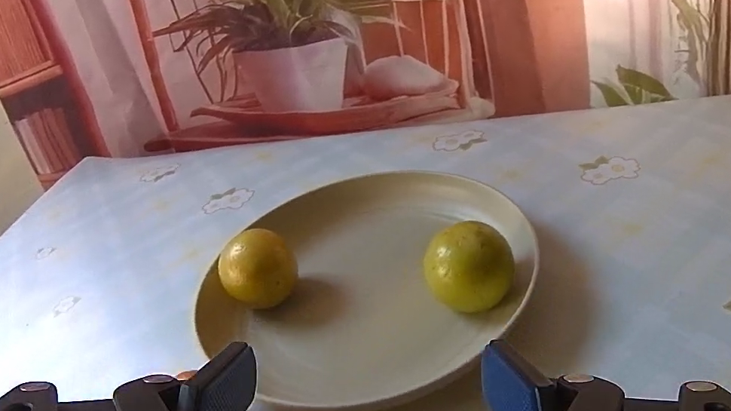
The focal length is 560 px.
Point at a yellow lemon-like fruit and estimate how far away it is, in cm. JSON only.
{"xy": [468, 259], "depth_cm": 27.2}
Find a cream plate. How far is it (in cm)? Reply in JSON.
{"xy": [363, 337], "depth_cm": 29.4}
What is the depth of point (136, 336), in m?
0.342
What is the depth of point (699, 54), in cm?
51.6
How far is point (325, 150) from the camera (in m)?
0.509
